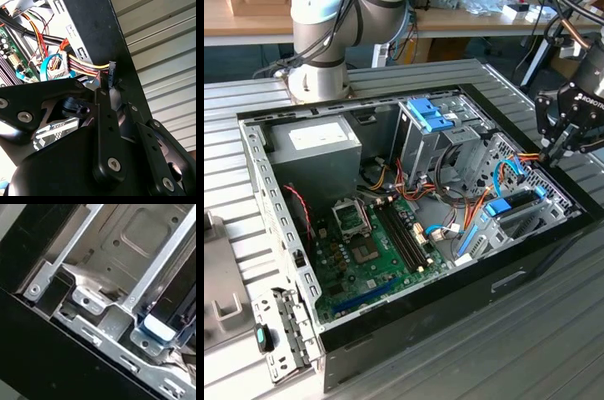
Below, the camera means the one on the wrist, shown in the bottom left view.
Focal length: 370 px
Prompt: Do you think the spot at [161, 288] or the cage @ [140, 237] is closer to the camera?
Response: The spot at [161, 288] is in front.

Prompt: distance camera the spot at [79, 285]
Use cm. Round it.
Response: It's about 19 centimeters away.

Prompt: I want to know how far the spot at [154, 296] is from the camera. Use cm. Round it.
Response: I'd estimate 19 centimeters.

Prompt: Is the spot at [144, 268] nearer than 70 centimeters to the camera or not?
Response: yes

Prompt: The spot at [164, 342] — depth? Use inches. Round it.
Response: Looks like 7 inches.

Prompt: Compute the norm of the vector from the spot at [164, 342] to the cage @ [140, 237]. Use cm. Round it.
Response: The distance is about 18 centimeters.

